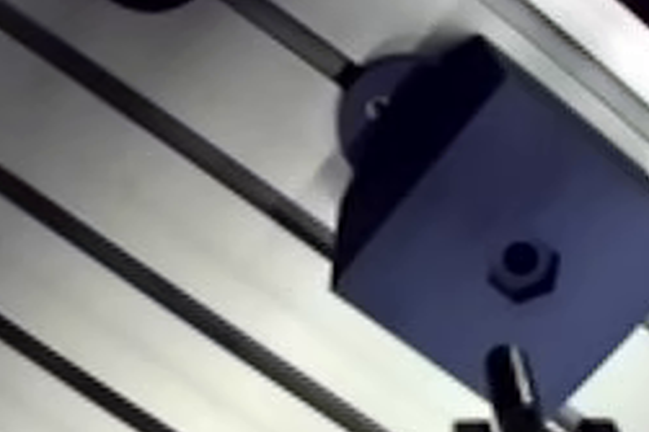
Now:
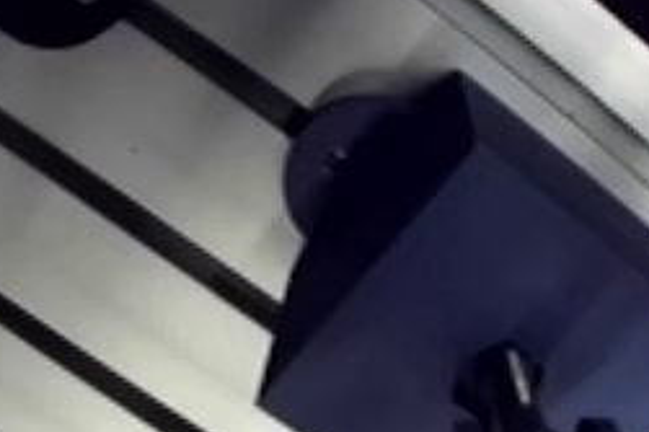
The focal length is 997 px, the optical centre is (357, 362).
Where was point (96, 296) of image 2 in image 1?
[173, 226]
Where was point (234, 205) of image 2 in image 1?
[294, 146]
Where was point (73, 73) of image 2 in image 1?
[162, 33]
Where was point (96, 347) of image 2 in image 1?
[170, 271]
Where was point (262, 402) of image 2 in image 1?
[335, 287]
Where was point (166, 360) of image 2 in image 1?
[230, 282]
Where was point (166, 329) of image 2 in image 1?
[232, 254]
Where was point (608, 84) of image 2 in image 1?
[603, 46]
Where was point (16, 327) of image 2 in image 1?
[97, 255]
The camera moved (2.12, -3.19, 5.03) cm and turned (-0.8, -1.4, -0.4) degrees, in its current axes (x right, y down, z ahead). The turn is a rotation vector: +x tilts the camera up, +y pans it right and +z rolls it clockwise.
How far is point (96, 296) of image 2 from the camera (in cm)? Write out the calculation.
Same point in image 1: (173, 226)
Lens distortion: too large to triangulate
Estimated depth ≈ 28.2 cm
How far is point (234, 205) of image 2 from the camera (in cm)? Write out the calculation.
Same point in image 1: (294, 146)
Lens distortion: small
Corrected for the turn = (294, 146) rotated by (0.8, 1.4, 0.4) degrees = (320, 131)
Parallax in x = 320 - 234 = 86 px
Pixels from centre = 320 - 357 = -37 px
Depth = (focal length · move right - pixels from centre · move ahead) / parallax = (997 · 2.12 - (-37) · 5.03) / 86 = (2113.64 - (-186.11)) / 86 = 2299.75 / 86 = 26.7 cm
